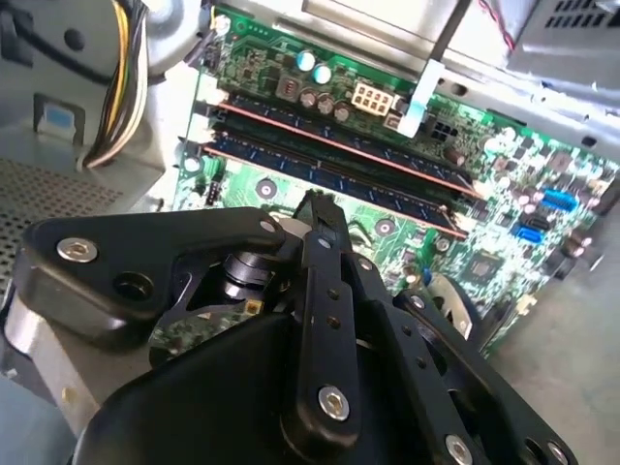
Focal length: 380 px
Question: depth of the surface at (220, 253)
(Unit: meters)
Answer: 0.10 meters

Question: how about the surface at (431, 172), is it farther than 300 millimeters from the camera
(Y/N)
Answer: N

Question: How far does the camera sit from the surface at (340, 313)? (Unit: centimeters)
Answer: 9 centimeters

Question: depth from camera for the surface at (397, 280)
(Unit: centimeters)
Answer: 25 centimeters

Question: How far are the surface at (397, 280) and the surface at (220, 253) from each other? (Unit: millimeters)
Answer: 176 millimeters

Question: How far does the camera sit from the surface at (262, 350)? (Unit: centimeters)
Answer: 7 centimeters

